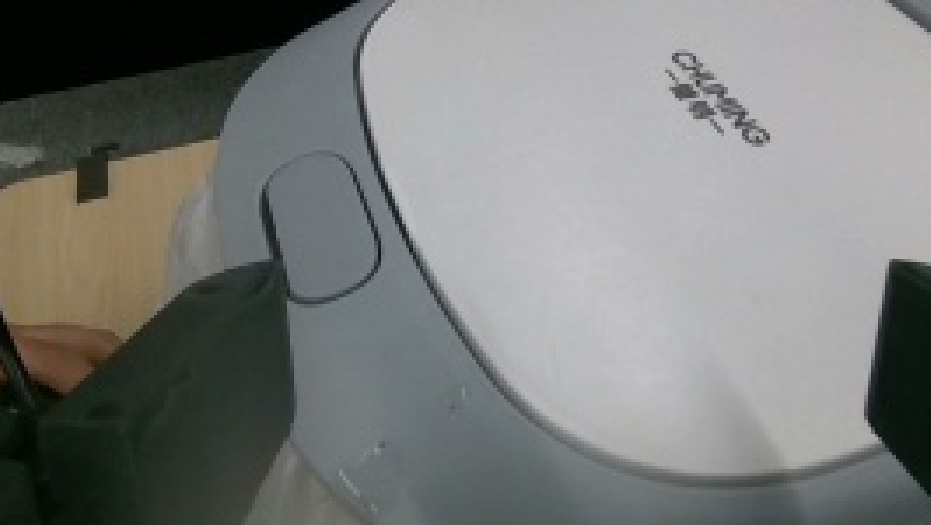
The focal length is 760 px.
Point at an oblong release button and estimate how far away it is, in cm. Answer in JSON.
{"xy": [320, 222], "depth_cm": 15.9}
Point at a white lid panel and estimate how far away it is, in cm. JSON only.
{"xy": [750, 204], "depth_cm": 15.9}
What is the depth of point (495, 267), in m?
0.147
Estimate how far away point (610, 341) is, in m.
0.136
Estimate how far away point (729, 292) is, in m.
0.143
